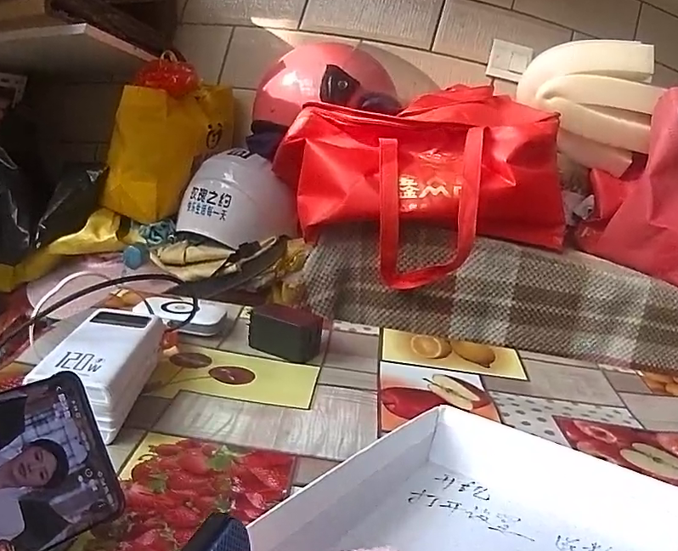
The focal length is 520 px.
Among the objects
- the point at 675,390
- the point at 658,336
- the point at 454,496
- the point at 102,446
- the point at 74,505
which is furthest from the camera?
the point at 658,336

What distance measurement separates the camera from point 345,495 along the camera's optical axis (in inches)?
9.40

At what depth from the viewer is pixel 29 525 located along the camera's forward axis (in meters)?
0.18

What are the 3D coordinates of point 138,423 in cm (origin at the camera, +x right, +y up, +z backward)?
(-14.1, -9.1, -32.9)

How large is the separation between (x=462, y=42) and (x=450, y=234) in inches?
20.47

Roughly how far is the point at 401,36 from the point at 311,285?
574 mm

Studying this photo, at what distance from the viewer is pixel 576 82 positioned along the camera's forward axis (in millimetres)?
714

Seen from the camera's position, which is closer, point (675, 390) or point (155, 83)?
point (675, 390)

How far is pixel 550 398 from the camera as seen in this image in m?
0.48

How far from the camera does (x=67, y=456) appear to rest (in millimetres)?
209

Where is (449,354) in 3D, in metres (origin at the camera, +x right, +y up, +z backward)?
(0.117, -0.083, -0.544)

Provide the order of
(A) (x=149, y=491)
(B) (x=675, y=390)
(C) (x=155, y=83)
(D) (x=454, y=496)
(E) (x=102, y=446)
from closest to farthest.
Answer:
(E) (x=102, y=446), (A) (x=149, y=491), (D) (x=454, y=496), (B) (x=675, y=390), (C) (x=155, y=83)

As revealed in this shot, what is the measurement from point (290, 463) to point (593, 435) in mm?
263

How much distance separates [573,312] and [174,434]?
569 millimetres

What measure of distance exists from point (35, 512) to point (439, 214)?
574 mm

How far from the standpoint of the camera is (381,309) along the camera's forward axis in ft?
2.37

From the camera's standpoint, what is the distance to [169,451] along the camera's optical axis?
0.985 feet

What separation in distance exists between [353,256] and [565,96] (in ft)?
1.34

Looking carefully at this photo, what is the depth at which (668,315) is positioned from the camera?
0.64m

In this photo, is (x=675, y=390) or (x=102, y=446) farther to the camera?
(x=675, y=390)

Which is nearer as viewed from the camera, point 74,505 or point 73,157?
point 74,505

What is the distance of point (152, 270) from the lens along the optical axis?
2.495 ft

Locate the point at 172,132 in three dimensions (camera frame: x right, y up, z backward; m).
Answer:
(-0.277, 0.237, -0.803)
